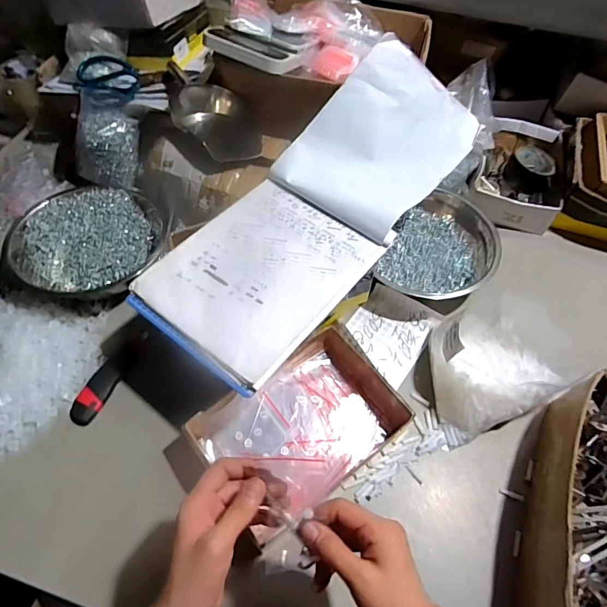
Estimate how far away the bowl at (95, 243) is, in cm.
74.5
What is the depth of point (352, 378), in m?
0.55
